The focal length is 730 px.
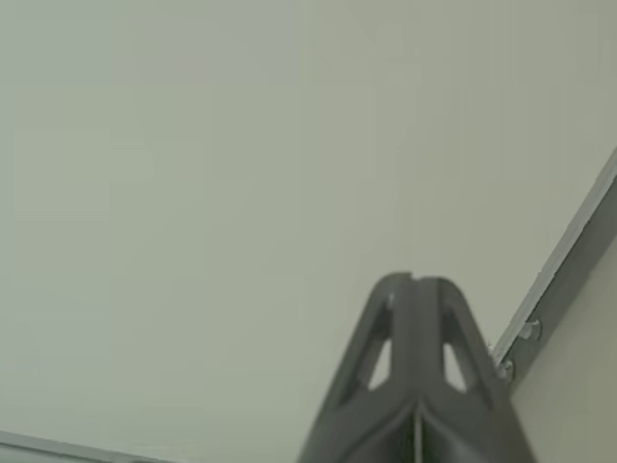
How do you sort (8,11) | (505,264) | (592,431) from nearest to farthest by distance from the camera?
(8,11)
(592,431)
(505,264)

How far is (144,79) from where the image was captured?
2.596 ft

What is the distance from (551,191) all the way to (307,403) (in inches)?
18.09

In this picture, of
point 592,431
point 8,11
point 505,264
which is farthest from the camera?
point 505,264

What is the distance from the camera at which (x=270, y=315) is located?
0.962m

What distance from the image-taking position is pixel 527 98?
31.03 inches

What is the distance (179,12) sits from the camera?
752mm

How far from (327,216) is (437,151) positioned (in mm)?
154

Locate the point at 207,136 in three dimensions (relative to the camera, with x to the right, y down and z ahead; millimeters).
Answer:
(-111, -105, 826)

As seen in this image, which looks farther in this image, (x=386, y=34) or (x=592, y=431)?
(x=592, y=431)

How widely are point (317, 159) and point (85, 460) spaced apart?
0.595m

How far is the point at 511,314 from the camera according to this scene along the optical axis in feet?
3.133

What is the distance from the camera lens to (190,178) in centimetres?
85.3

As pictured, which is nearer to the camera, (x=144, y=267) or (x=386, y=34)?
(x=386, y=34)

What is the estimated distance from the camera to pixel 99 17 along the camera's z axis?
0.756 metres

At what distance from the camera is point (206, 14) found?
2.468ft

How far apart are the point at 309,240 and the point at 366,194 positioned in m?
0.094

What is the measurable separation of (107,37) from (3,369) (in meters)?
0.497

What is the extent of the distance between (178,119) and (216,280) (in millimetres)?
220

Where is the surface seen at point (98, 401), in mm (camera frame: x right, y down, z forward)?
(-290, 238, 1044)

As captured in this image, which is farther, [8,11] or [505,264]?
[505,264]

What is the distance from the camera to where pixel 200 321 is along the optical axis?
0.969 meters

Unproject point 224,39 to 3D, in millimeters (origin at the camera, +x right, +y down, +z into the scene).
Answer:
(-86, -198, 765)
